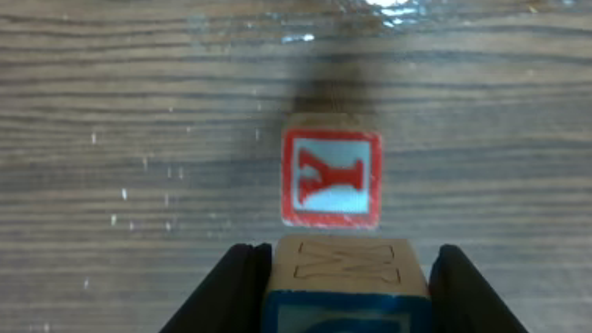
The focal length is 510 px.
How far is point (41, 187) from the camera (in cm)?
18.5
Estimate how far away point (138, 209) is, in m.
0.185
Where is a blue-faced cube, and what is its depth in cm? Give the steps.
Location: (347, 314)
Edges: (264, 306), (429, 306)
Size in the image = 429 - 264 = 165 px
True size: about 2.5 cm
Depth = focal length * true size / size in the image = 510 * 2.5 / 165 = 7.7 cm
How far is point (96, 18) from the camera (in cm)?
17.7
